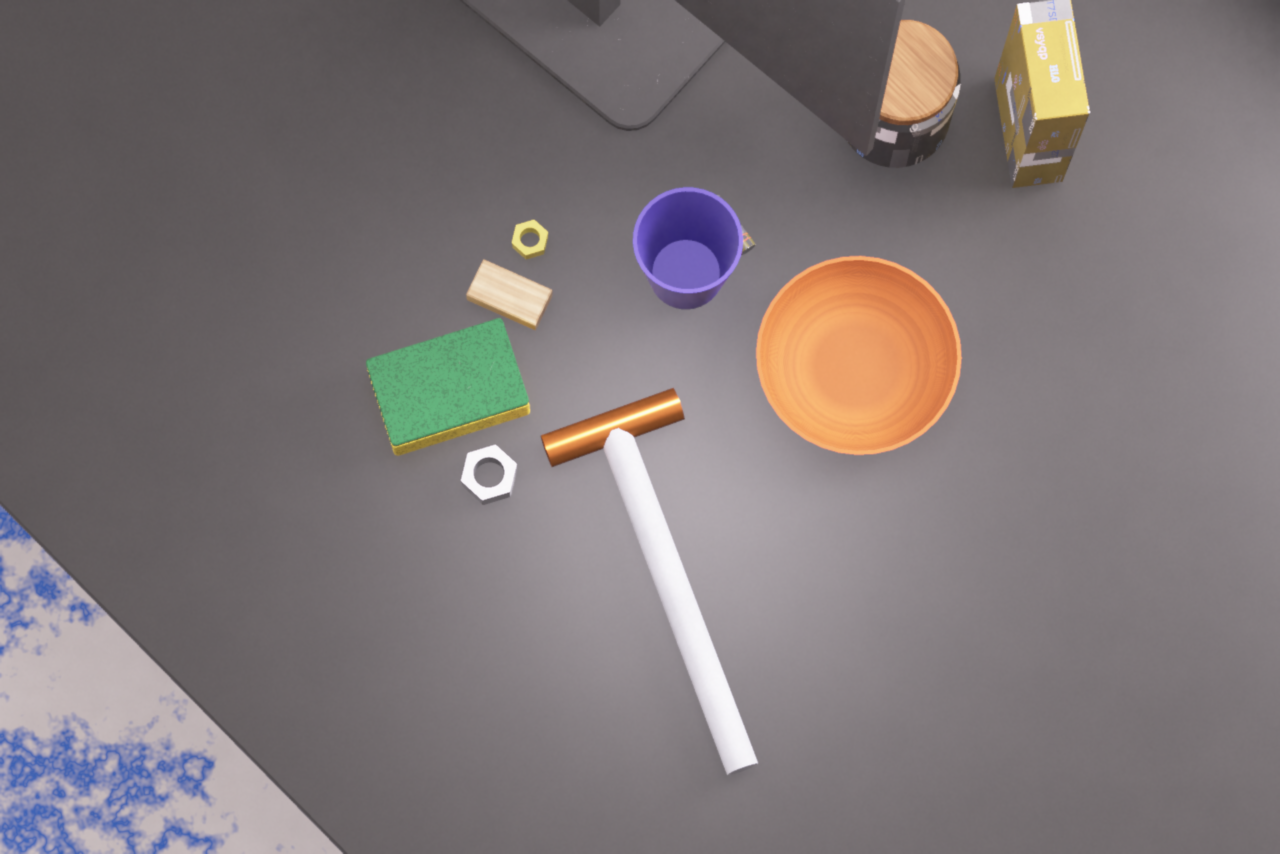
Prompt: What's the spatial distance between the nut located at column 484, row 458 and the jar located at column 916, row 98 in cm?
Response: 43 centimeters

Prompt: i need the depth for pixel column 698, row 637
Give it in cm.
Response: 275 centimeters

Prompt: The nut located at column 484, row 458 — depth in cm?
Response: 279 centimeters

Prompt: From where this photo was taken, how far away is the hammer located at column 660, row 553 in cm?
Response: 277 centimeters

